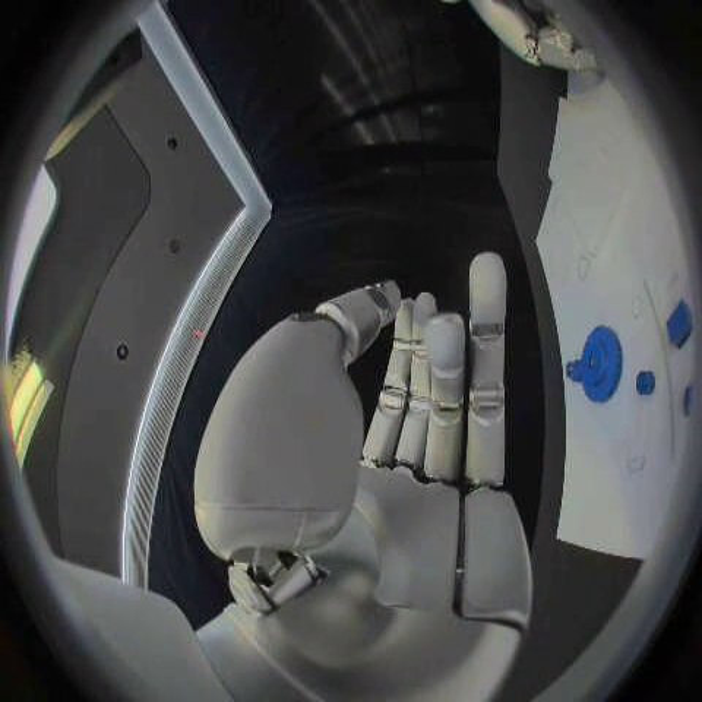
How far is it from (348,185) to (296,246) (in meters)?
0.50

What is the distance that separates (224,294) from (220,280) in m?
0.11

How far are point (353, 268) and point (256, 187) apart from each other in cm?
147.1

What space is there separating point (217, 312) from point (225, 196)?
86.6 cm

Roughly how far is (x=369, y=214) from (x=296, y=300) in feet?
1.82

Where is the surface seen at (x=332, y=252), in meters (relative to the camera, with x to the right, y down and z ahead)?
(-0.113, -0.434, 1.021)

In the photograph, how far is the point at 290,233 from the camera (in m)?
1.30

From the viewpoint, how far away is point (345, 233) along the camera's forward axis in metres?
1.02

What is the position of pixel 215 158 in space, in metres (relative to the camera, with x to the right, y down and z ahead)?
(-1.238, -1.392, 1.185)

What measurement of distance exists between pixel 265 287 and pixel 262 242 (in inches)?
19.86

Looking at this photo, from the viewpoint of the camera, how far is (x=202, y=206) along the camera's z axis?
121.7 cm

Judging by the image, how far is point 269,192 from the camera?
63.87 inches

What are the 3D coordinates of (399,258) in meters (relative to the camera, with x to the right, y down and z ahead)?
(0.203, -0.328, 0.811)

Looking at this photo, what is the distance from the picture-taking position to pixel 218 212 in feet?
4.40

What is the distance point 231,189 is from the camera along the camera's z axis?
138.4 cm

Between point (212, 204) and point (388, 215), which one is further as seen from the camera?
point (212, 204)

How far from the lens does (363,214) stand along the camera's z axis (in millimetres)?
1008

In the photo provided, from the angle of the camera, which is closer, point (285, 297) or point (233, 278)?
point (285, 297)

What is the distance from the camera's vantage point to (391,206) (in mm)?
927

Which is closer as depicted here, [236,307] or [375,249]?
[375,249]

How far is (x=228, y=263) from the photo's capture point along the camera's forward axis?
1.43 m
